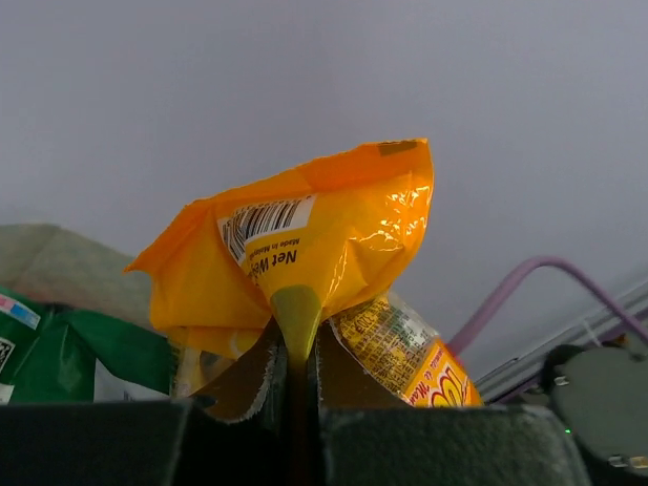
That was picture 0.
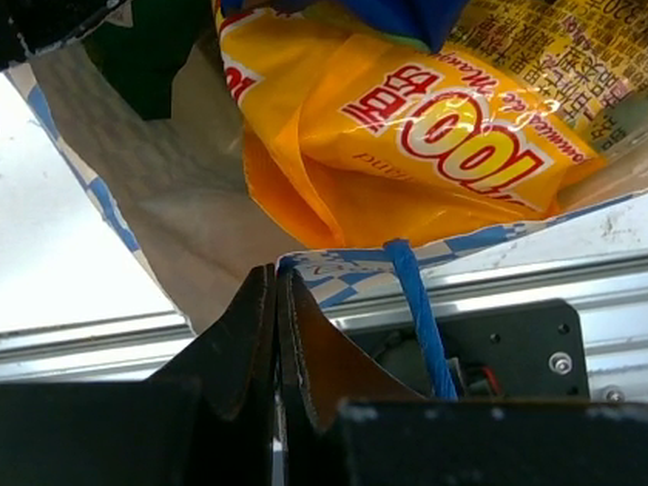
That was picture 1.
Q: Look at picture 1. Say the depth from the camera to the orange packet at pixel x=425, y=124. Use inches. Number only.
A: 5.3
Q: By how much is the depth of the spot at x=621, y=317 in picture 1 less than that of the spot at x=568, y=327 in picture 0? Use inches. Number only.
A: 9.3
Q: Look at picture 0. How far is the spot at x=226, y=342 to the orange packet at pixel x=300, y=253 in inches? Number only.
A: 2.0
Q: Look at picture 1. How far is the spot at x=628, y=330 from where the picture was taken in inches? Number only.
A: 15.3
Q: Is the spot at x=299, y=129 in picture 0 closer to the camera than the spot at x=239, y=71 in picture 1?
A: No.
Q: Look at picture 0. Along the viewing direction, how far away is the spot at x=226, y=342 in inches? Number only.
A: 5.9
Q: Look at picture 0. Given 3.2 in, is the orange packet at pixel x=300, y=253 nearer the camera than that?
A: No.
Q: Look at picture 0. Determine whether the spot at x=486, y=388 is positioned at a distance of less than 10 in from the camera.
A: No.
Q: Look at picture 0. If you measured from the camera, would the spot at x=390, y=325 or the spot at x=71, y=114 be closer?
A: spot at x=390, y=325
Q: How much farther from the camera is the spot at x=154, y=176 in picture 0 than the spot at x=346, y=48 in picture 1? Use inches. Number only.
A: 13.3
